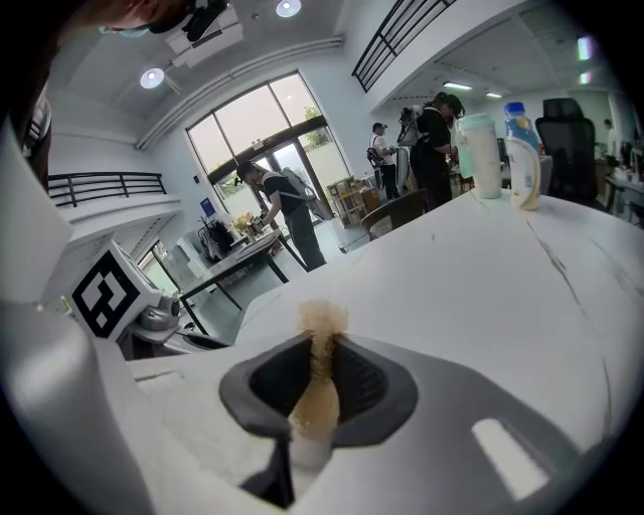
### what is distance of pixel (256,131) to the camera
Around 310.7 cm.

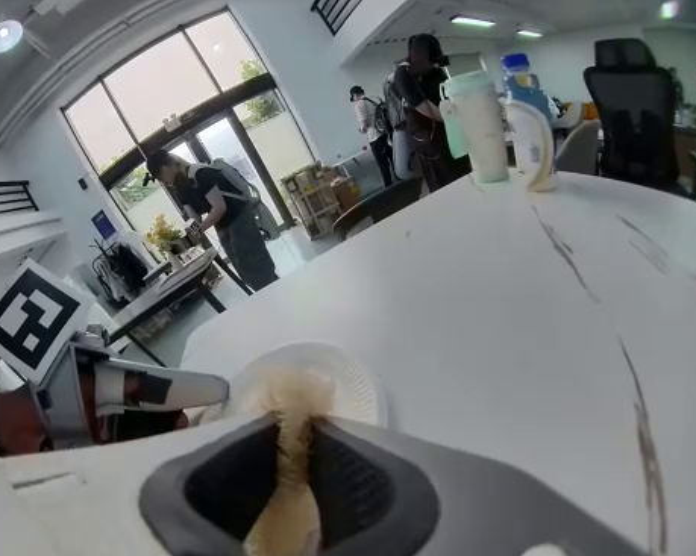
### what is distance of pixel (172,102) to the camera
Around 264.1 cm.

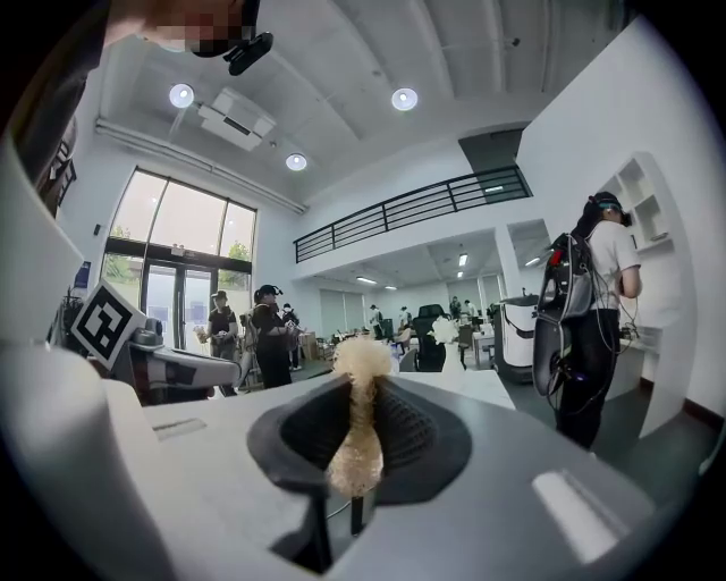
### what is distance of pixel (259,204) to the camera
Around 425.6 cm.

